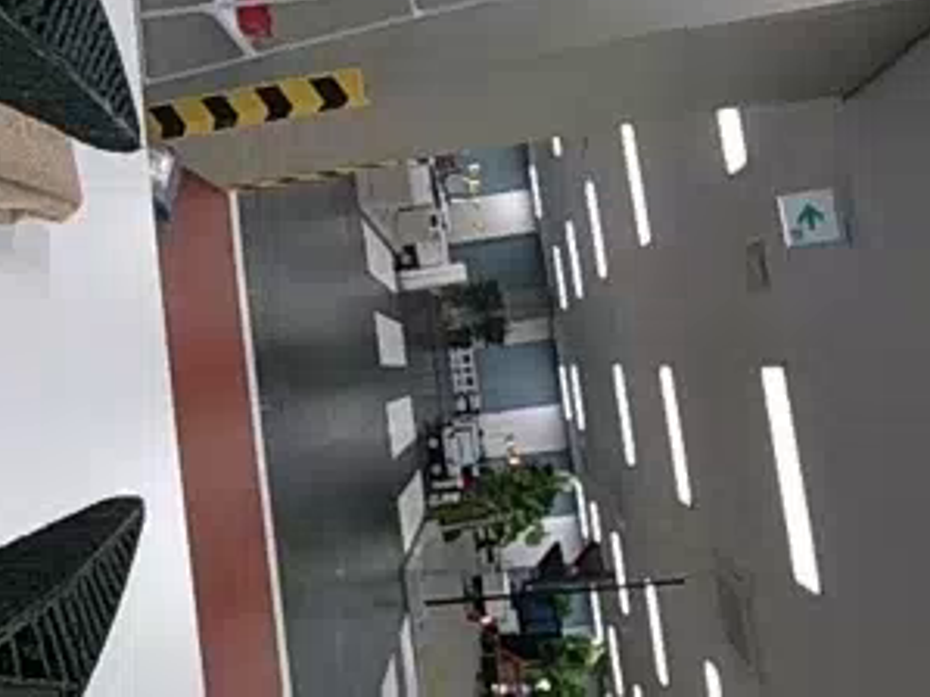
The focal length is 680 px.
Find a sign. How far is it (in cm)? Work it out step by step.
Location: (810, 216)
Edge pixels: (781, 225), (839, 213)
Apparent size = sqrt((839 - 781)^2 + (225 - 213)^2) = 59 px
True size: about 24.2 cm
Depth = focal length * true size / apparent size = 680 * 24.2 / 59 = 278.9 cm
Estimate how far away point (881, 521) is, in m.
2.98
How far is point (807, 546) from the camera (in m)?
3.70
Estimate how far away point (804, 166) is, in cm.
323.8
